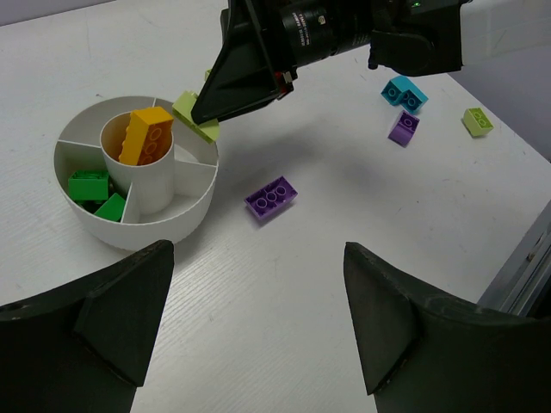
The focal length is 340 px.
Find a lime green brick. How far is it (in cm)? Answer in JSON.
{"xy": [478, 121], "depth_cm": 58.8}
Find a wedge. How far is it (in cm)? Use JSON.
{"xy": [207, 130], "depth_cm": 30.9}
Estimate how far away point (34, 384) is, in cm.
6.4
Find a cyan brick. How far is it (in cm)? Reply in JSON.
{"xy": [404, 93], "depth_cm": 56.6}
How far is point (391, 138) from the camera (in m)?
0.546
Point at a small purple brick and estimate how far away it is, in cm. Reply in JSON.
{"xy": [404, 128], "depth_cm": 53.4}
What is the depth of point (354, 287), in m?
0.129
